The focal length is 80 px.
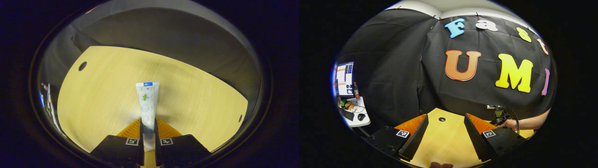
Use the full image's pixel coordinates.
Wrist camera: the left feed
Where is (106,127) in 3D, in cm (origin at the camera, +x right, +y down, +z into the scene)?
(-13.9, 15.1, 17.2)

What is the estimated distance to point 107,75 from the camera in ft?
0.764

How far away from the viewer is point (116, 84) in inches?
8.46

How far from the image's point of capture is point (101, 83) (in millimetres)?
225

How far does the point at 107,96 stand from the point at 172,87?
0.644 ft

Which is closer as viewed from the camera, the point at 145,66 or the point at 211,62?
the point at 211,62

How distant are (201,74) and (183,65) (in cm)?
6.8

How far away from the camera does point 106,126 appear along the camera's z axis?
6.87 inches

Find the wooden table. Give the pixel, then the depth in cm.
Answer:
(105,93), 21.0 cm

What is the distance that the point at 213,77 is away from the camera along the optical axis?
0.620 ft

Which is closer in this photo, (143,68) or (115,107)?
(115,107)

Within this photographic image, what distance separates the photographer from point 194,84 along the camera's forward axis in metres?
0.192

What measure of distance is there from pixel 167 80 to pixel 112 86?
0.169 metres

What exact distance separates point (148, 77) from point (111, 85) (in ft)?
0.386

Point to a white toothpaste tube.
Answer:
(147, 100)

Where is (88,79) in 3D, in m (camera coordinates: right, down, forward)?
(-0.261, -0.031, 0.240)

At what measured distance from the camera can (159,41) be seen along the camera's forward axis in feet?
0.568

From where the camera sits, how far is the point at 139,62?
0.778ft

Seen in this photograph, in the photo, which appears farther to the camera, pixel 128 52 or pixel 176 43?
pixel 128 52
